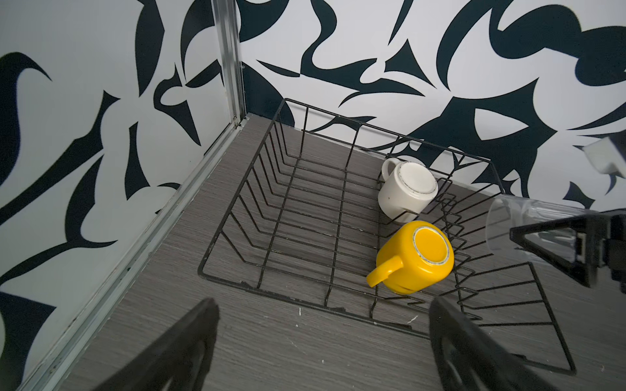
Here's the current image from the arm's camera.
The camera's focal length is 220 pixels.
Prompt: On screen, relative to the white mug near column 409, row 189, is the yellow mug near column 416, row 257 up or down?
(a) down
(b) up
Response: (a) down

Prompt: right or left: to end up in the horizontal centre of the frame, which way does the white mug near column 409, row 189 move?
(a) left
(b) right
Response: (a) left

